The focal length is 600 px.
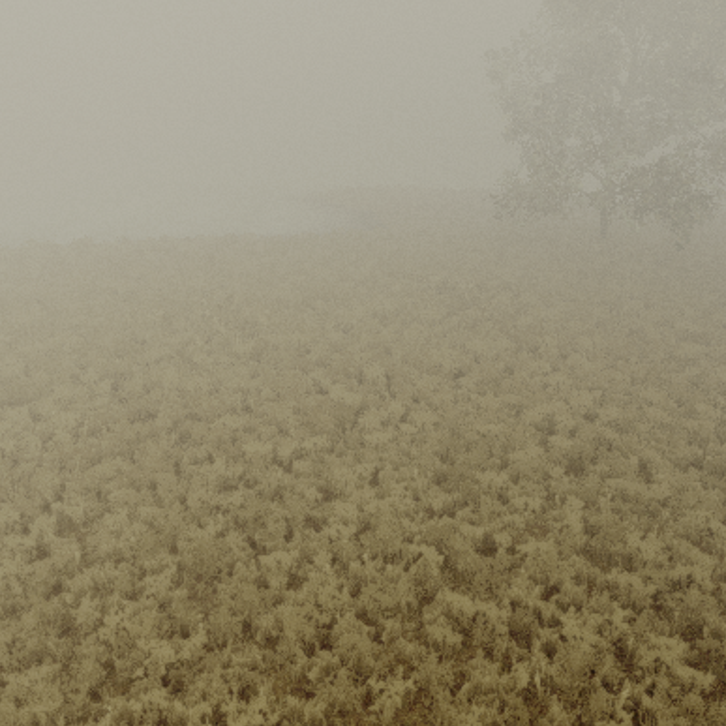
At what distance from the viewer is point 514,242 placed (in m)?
31.8

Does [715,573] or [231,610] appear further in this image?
[715,573]

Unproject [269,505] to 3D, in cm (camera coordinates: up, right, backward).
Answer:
(-243, -163, -1101)

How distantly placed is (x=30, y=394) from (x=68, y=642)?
7.79m

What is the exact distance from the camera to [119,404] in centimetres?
1514

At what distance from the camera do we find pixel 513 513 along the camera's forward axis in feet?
38.5

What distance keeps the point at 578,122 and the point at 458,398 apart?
1993 cm

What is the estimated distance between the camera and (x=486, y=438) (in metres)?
13.4

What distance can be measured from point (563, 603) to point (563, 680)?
161cm

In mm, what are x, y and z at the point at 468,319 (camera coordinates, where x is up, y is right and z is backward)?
(1610, 3691, -20799)

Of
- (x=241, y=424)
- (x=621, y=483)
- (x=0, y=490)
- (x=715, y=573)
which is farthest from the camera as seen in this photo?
(x=241, y=424)

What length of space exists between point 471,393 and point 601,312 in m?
7.93

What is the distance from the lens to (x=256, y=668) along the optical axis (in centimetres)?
866

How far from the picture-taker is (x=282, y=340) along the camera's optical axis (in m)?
18.2

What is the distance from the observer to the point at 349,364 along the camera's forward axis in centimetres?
1653

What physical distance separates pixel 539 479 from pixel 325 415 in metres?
4.82

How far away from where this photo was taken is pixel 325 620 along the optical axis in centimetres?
884

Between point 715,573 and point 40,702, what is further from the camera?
point 715,573

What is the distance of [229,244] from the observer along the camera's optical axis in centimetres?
2988

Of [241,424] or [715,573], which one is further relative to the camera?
[241,424]

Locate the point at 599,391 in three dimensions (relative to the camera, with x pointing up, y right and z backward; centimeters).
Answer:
(-65, 622, -1575)

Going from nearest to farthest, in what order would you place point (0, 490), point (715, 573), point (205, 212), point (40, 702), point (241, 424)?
point (40, 702)
point (715, 573)
point (0, 490)
point (241, 424)
point (205, 212)
